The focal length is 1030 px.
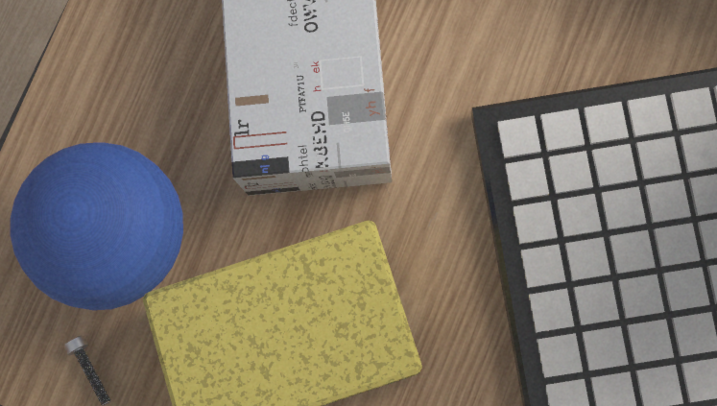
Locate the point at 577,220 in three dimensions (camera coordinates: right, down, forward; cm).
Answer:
(9.3, 0.7, 43.9)

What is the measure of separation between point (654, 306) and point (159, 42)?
251 mm

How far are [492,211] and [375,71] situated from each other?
0.259 feet

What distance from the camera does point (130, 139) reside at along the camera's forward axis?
0.475 metres

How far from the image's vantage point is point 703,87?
0.449 m

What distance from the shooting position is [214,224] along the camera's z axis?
1.526 ft

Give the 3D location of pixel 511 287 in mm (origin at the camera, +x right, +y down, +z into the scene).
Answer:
(65, 36, 438)

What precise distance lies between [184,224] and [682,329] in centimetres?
22.1

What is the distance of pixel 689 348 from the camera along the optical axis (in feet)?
1.399

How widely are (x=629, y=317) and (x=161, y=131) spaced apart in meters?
0.223

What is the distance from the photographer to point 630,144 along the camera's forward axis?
0.443m

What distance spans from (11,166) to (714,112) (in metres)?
0.315

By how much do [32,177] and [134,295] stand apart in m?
0.062

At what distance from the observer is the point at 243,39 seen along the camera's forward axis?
1.432ft

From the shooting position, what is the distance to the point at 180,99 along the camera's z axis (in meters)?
0.477

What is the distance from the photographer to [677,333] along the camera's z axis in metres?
0.428

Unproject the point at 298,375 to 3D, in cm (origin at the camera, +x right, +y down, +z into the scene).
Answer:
(-2.4, 6.9, 41.4)

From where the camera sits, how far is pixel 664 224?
1.441 ft
